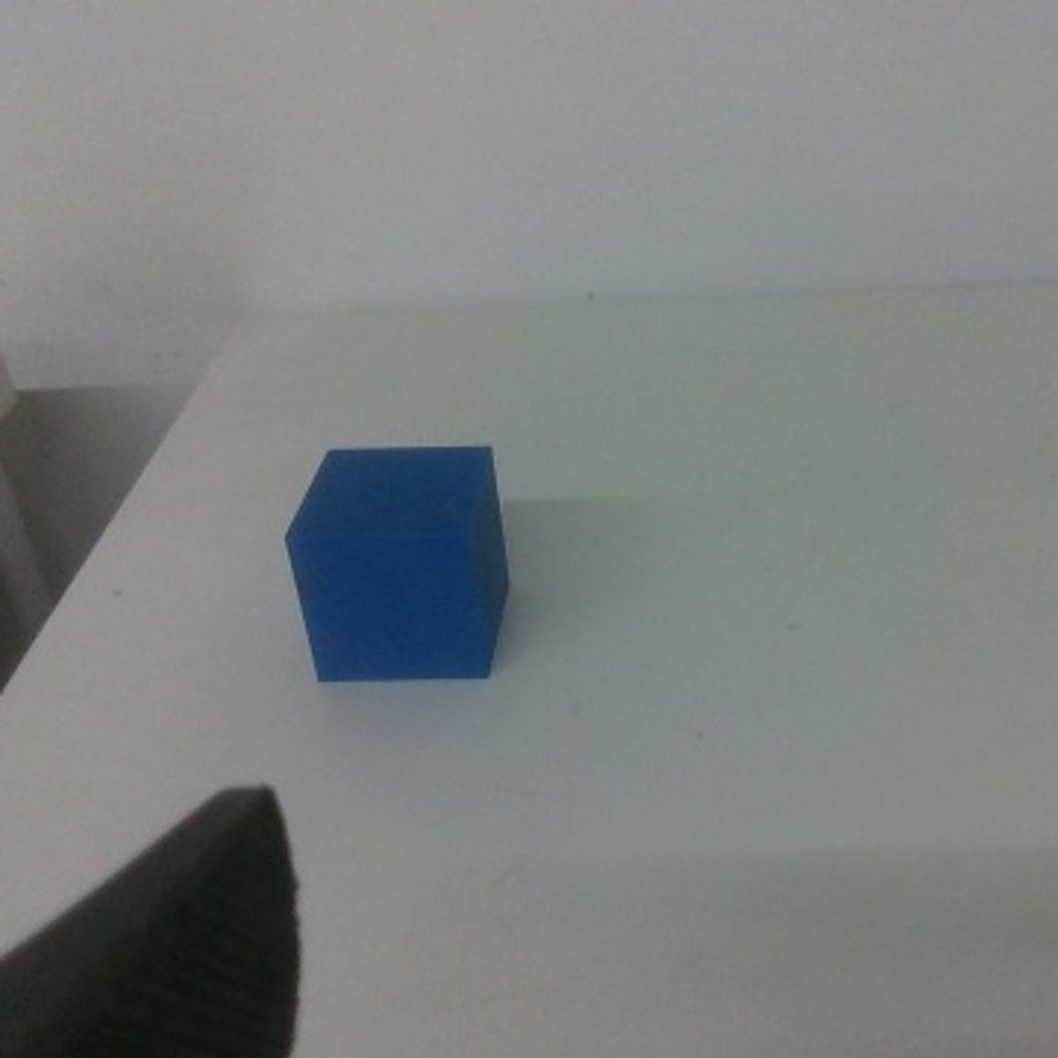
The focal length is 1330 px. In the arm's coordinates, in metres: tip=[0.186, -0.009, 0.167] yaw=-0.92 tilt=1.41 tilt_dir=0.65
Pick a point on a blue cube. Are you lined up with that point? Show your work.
Blue cube: pixel (395, 530)
Where the gripper would land if it went straight down: below the picture
Gap right in the picture ~ -0.079 m
Gap up in the picture ~ 0.227 m
Picture right, in the arm's axes = (cos(yaw), sin(yaw)) = (cos(-0.92), sin(-0.92)) = (0.606, -0.796)
Picture up, in the arm's axes = (-sin(yaw), cos(yaw)) = (0.796, 0.606)
Move = gap right * picture right + gap up * picture up = -0.079 * (0.606, -0.796) + 0.227 * (0.796, 0.606) = (0.133, 0.200) m
Target = tip + move = (0.186, -0.009) + (0.133, 0.200) = (0.319, 0.191) m
Length of the move = sqrt(0.133**2 + 0.200**2) = 0.240 m
Lined up (within 0.02 m)? 0.240 >= 0.02, so no
